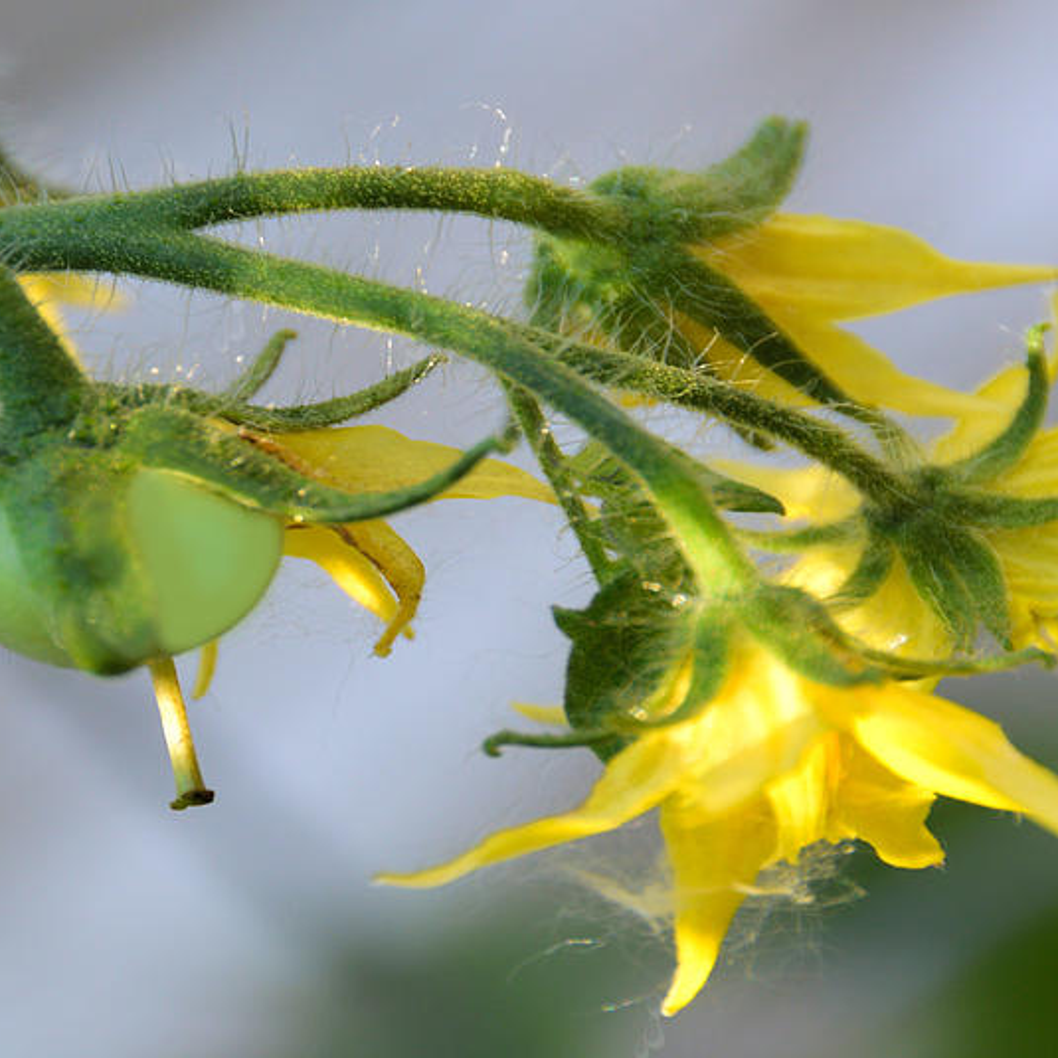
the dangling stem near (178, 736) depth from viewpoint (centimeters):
6.4
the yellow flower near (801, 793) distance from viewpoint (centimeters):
6.4
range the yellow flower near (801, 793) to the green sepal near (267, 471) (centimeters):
1.7
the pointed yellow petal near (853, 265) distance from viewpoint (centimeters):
7.8
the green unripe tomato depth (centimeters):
5.9
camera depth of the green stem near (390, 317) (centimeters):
6.3
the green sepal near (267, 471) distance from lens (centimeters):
6.0
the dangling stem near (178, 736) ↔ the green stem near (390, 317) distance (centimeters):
1.3
